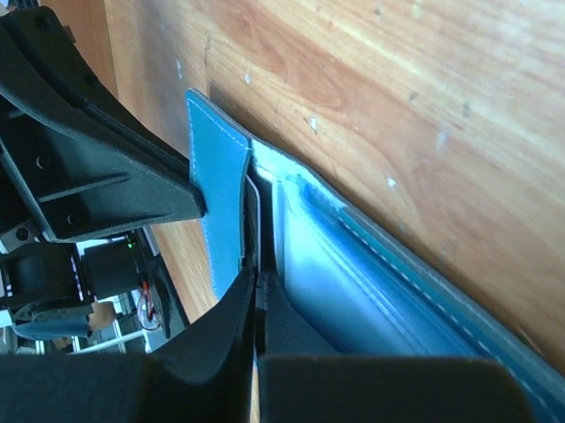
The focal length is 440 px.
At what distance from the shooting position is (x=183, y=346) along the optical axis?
3.14 inches

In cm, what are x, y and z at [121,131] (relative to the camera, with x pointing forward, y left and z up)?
(19.4, 7.1, 3.5)

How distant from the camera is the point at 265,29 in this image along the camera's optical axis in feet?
0.388

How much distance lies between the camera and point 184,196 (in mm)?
185

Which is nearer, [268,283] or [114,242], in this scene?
[268,283]

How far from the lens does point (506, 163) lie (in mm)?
62

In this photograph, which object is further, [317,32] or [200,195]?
[200,195]

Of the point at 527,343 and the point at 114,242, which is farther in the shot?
the point at 114,242

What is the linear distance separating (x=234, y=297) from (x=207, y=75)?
98 mm

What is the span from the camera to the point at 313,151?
11.1cm

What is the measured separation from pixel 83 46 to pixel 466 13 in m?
0.402

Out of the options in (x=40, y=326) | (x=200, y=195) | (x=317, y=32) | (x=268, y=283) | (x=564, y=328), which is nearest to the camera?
(x=564, y=328)

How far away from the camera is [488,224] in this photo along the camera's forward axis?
0.222ft

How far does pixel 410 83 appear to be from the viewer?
7.6 cm

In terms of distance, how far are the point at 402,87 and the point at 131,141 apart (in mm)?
145

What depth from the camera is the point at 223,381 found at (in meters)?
0.061

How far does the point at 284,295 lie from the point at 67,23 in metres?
0.357

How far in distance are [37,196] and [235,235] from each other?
0.105 m

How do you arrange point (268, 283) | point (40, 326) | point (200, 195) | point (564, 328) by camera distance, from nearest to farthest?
1. point (564, 328)
2. point (268, 283)
3. point (200, 195)
4. point (40, 326)

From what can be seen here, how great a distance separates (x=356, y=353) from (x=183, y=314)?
344mm

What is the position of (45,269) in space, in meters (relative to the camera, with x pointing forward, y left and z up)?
(0.449, 0.244, -0.060)

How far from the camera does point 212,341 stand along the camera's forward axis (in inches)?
3.25

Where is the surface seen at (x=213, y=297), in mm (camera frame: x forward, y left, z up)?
(260, 41, -51)
